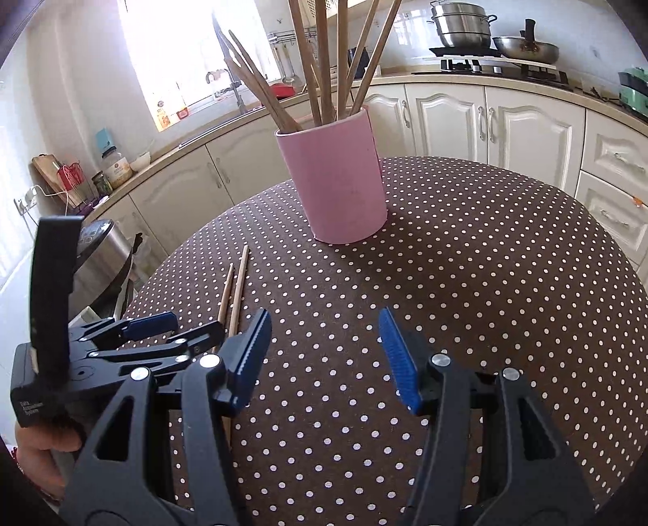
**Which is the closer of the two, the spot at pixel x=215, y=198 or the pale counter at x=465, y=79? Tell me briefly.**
The pale counter at x=465, y=79 is closest.

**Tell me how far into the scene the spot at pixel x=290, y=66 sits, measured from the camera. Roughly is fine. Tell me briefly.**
Approximately 147 centimetres.

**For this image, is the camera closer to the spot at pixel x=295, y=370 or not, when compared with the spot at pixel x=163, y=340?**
yes

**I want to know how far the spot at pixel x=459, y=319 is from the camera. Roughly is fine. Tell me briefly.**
It's about 14 centimetres away.

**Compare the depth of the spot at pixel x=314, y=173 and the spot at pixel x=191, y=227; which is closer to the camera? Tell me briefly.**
The spot at pixel x=314, y=173, it seems.

